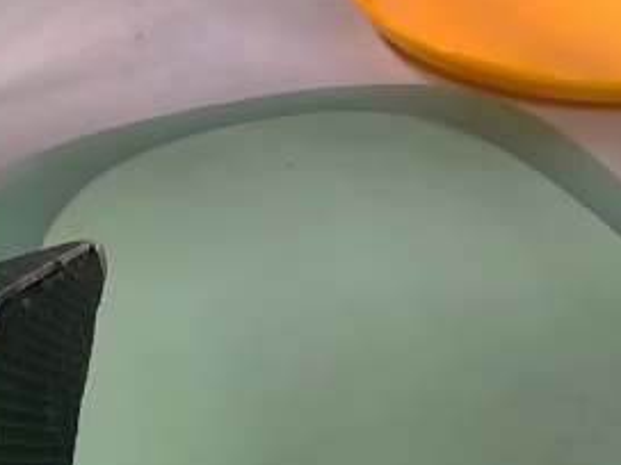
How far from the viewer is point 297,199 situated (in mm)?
284

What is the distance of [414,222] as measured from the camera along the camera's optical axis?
274mm

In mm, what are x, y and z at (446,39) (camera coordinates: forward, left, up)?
(370, -56, 80)

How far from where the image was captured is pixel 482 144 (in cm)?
30.6

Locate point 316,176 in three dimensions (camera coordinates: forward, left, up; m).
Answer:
(0.294, -0.002, 0.018)

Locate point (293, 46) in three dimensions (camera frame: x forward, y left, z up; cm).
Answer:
(37.2, 0.7, 7.7)

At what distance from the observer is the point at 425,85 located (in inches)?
13.42

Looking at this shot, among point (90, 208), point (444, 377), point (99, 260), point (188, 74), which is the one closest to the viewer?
point (99, 260)

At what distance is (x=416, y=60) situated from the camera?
0.36 meters

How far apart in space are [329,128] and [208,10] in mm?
119

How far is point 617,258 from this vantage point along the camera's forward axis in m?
0.26

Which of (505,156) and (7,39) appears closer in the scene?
(505,156)

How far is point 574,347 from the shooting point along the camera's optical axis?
0.23 meters

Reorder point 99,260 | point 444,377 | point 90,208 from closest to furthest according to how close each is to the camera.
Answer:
point 99,260 < point 444,377 < point 90,208

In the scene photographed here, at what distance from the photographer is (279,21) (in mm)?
392

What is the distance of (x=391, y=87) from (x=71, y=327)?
261mm

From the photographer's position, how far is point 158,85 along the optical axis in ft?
1.15

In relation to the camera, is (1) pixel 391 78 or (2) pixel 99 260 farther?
(1) pixel 391 78

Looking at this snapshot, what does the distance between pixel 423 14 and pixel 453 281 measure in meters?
0.17

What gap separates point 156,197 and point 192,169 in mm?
18

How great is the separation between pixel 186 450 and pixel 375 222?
9.5cm

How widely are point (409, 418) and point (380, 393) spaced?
1.0 cm

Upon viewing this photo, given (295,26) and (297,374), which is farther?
(295,26)
